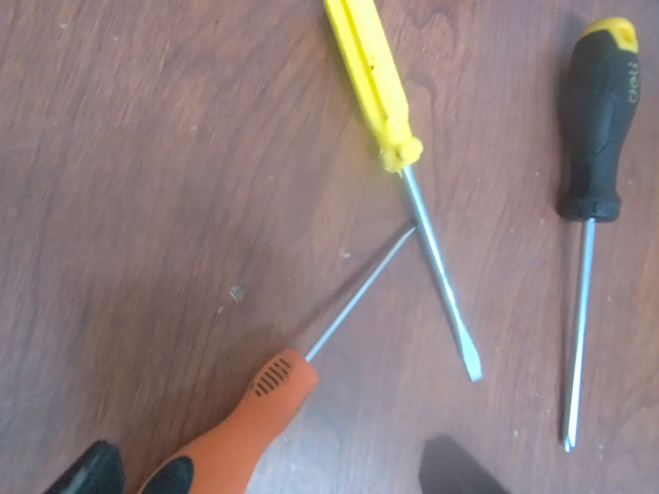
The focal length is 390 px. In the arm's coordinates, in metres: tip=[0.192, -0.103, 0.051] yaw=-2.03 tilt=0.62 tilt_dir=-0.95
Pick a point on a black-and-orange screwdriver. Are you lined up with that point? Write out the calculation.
Black-and-orange screwdriver: at (239, 426)
Going straight down, the gripper lands at: (244, 401)
Error right in the image ~ -0.002 m
Error up in the image ~ -0.007 m
Image right, in the arm's axes = (cos(yaw), sin(yaw)) = (cos(-2.03), sin(-2.03)) = (-0.443, -0.896)
Image up, in the arm's axes = (-sin(yaw), cos(yaw)) = (0.896, -0.443)
Move = error right * image right + error up * image up = -0.002 * (-0.443, -0.896) + (-0.007) * (0.896, -0.443) = (-0.005, 0.005) m
Target = tip + move = (0.192, -0.103) + (-0.005, 0.005) = (0.187, -0.098) m
Length of the move = sqrt((-0.005)**2 + 0.005**2) = 0.007 m
Lined up (within 0.02 m)? 0.007 < 0.02, so yes
